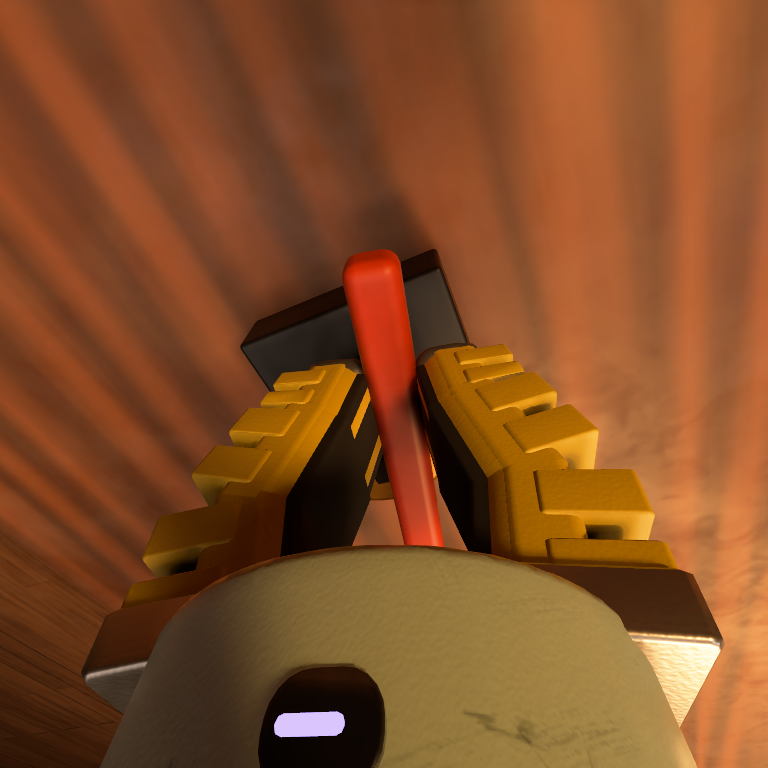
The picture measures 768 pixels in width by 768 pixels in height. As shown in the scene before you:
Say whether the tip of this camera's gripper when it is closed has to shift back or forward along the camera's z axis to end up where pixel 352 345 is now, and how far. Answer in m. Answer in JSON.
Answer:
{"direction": "forward", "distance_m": 0.058}

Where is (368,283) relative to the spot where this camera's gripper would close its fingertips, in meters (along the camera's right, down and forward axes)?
(-0.007, -0.033, -0.021)

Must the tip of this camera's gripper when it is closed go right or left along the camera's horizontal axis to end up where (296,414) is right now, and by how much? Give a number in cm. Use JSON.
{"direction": "left", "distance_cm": 2.4}

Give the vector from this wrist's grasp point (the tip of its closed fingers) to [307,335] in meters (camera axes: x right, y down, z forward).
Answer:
(-0.035, -0.030, 0.056)

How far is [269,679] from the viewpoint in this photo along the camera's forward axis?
1.41 inches

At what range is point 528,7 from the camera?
0.136 m

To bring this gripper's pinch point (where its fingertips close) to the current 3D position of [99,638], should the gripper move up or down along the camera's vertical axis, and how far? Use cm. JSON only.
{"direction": "down", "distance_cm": 2.5}

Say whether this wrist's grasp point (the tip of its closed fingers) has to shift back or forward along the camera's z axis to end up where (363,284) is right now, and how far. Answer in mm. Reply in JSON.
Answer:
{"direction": "back", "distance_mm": 21}

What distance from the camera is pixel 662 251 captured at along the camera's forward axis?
17.6 centimetres

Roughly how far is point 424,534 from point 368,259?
3.74 inches

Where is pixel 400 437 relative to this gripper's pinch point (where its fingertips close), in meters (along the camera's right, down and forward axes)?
(0.001, 0.005, 0.004)

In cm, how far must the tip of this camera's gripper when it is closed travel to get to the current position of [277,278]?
10.4

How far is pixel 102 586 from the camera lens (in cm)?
33.1

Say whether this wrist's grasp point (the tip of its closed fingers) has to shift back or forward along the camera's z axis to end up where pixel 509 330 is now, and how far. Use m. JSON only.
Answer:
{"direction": "forward", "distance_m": 0.081}

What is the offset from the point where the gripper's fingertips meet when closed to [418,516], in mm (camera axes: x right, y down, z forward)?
(7, 34, 22)

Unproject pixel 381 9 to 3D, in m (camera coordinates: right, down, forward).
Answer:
(-0.001, -0.121, 0.137)

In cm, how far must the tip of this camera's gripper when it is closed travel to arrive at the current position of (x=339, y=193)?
10.1

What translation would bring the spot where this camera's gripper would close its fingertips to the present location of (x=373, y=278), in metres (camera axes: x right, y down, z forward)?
(-0.006, -0.034, -0.022)

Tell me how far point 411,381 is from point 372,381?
0.41 inches
